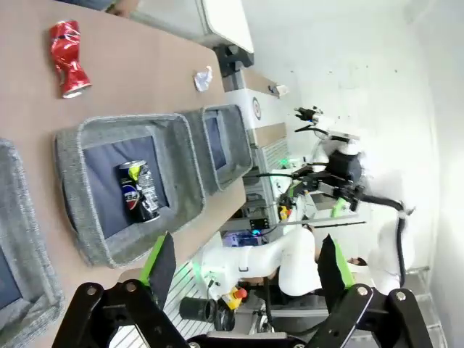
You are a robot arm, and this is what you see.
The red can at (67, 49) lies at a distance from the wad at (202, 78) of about 479 mm.
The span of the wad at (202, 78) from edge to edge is 55 mm.
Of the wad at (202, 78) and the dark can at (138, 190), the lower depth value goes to the dark can.
